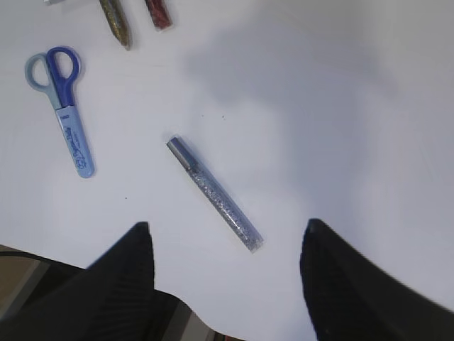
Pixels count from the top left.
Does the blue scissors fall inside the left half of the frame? yes
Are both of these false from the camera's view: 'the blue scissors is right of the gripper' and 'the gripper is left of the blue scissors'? yes
